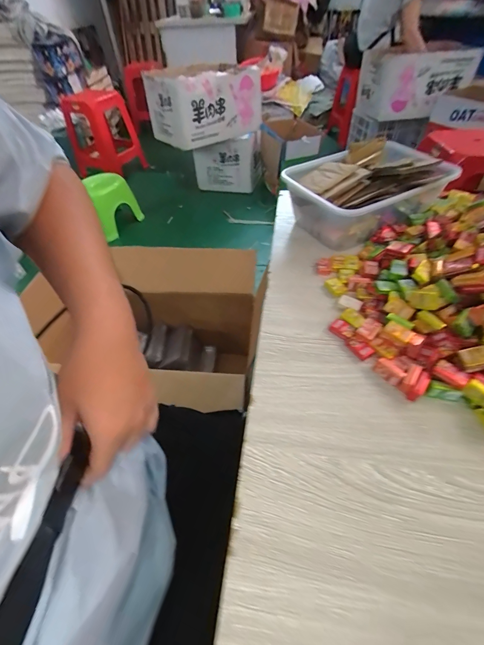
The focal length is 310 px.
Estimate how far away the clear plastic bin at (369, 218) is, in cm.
45.8
